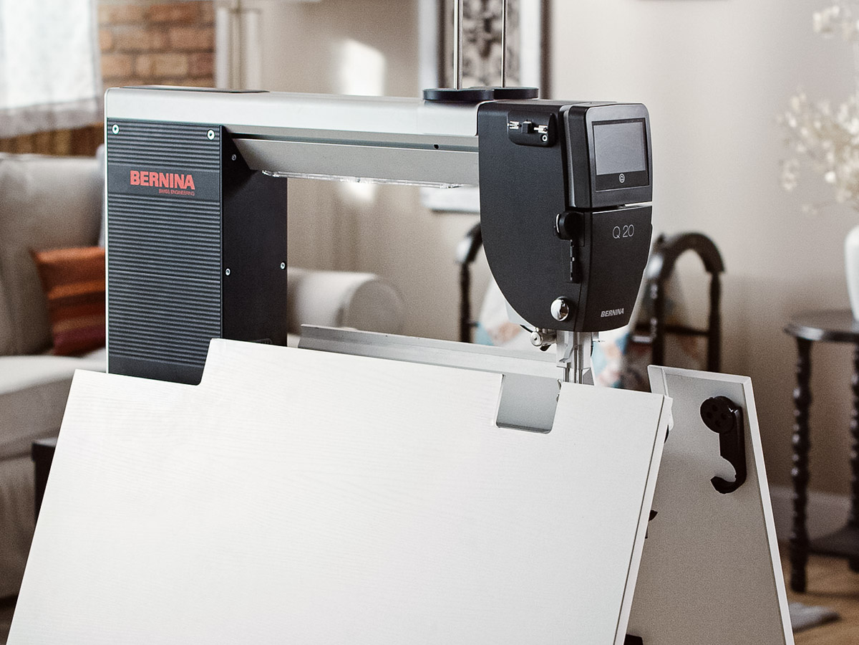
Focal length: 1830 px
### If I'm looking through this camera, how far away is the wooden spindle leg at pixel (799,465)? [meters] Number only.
4.503

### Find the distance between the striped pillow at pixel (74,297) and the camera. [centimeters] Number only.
486.0

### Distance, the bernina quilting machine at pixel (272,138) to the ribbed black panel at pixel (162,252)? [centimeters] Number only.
26.5

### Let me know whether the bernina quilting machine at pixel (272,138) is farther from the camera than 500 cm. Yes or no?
no

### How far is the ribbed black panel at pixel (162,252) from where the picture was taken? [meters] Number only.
2.890

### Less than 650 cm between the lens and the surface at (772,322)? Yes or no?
yes

